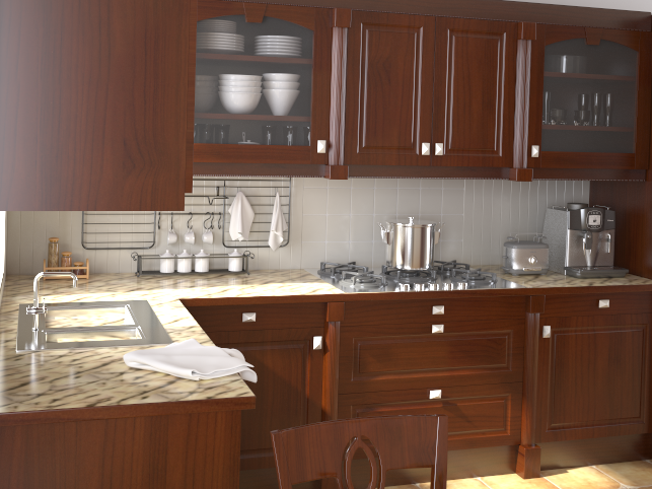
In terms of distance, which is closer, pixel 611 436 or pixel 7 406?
pixel 7 406

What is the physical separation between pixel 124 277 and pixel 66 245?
0.29 metres

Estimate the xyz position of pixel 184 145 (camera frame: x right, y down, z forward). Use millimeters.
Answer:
(-333, -232, 2092)

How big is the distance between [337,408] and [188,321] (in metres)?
0.91

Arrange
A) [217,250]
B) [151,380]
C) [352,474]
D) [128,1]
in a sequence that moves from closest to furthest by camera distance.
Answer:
[128,1] < [151,380] < [352,474] < [217,250]

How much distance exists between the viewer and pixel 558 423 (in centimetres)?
398

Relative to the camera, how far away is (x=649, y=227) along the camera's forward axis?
4.13 metres

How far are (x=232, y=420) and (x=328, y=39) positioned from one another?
1852 mm

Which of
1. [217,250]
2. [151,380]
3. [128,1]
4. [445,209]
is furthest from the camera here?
[445,209]

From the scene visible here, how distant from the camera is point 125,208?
207 centimetres

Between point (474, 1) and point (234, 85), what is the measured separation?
1.11m

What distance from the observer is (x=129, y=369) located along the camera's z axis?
239 cm

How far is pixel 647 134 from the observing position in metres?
4.08

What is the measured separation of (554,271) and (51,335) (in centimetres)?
242

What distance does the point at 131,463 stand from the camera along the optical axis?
84.0 inches

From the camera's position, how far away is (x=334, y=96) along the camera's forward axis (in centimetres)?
357

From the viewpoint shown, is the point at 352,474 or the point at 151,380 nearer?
the point at 151,380

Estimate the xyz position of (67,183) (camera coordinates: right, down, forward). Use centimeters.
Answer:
(-58, -14, 202)

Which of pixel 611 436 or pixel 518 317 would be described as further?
pixel 611 436

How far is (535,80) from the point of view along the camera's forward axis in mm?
3868

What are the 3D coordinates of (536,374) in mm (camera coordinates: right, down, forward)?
(898, 550, 3895)

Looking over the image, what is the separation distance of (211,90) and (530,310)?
1.62 metres

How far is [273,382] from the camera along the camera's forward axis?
3.55 meters
